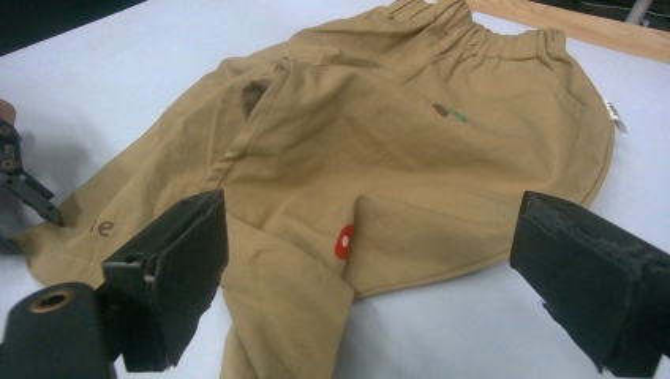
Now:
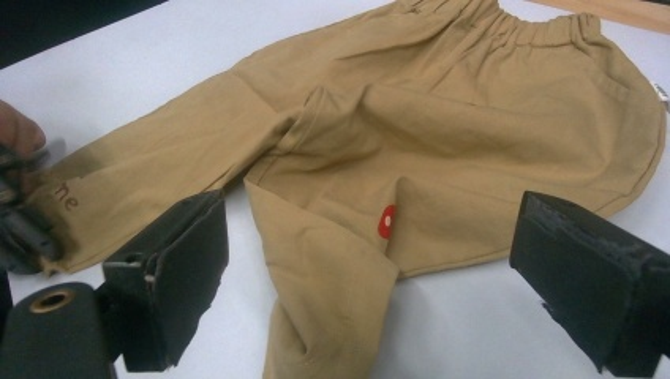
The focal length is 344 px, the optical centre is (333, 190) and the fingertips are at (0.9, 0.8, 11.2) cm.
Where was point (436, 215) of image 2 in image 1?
[395, 233]
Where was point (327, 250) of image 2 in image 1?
[282, 273]
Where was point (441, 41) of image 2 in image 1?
[414, 42]
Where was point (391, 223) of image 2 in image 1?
[348, 243]
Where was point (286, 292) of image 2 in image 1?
[241, 318]
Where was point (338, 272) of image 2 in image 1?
[293, 296]
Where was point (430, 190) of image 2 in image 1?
[389, 208]
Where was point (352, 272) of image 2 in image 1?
[306, 295]
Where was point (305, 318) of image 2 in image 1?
[259, 347]
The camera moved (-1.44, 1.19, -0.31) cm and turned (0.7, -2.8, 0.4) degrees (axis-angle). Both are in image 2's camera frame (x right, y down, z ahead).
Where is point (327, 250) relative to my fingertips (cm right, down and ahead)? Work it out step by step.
Same point in image 1: (282, 273)
Lens distortion: small
Corrected for the turn = (282, 273) rotated by (-0.7, 2.8, -0.4) degrees = (300, 277)
Parallax in x = 300 - 327 = -27 px
Pixels from centre = 300 - 333 = -33 px
Depth = (focal length × move right - pixels from centre × move ahead) / parallax = (344 × (-1.44) - (-33) × (-0.31)) / (-27) = (-495.36 - 10.23) / (-27) = -505.59 / (-27) = 18.7 cm
Right of the camera = (x - centre x) × depth / focal length = (327 - 333) × 18.7 / 344 = -0.3 cm
Down from the camera = (y - centre y) × depth / focal length = (250 - 190) × 18.7 / 344 = 3.3 cm
Offset = (right, down, depth) - fingertips = (-0.3, 3.3, 18.7) - (0.9, 0.8, 11.2) = (-1.2, 2.5, 7.5) cm
Is that point where the fingertips would close? no
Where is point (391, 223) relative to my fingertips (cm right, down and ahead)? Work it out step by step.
Same point in image 1: (348, 243)
Lens distortion: small
Corrected for the turn = (348, 243) rotated by (-0.7, 2.8, -0.4) degrees = (365, 247)
Parallax in x = 365 - 391 = -26 px
Pixels from centre = 365 - 333 = 32 px
Depth = (focal length × move right - pixels from centre × move ahead) / parallax = (344 × (-1.44) - 32 × (-0.31)) / (-26) = (-495.36 - (-9.92)) / (-26) = -485.44 / (-26) = 18.7 cm
Right of the camera = (x - centre x) × depth / focal length = (391 - 333) × 18.7 / 344 = 3.2 cm
Down from the camera = (y - centre y) × depth / focal length = (223 - 190) × 18.7 / 344 = 1.8 cm
Offset = (right, down, depth) - fingertips = (3.2, 1.8, 18.7) - (0.9, 0.8, 11.2) = (2.3, 1.0, 7.5) cm
Is that point where the fingertips would close? no
